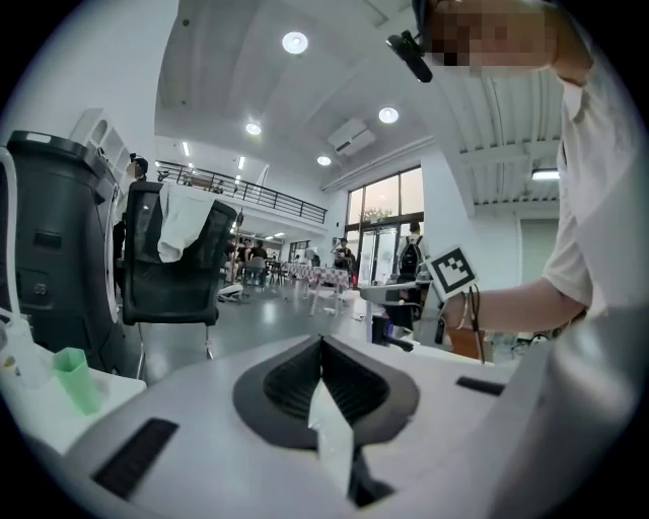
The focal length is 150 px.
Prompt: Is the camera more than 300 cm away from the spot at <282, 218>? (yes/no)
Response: yes

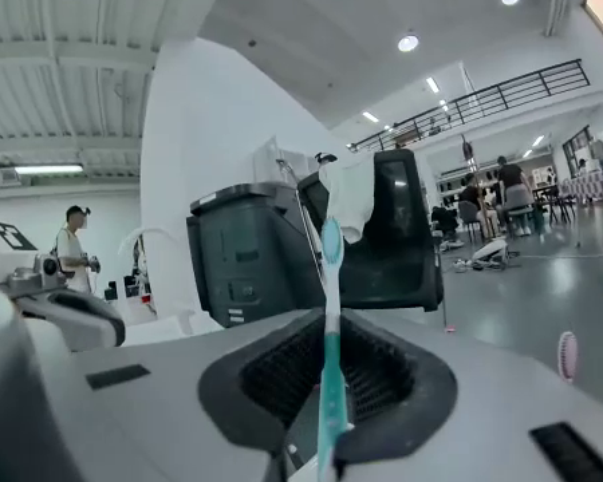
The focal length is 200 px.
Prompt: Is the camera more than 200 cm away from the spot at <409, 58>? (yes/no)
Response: yes

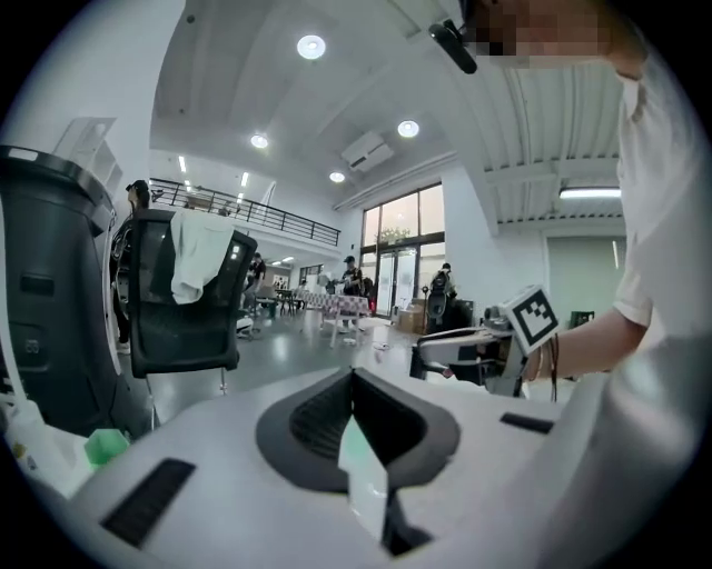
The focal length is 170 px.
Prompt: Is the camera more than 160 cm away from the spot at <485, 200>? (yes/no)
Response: yes

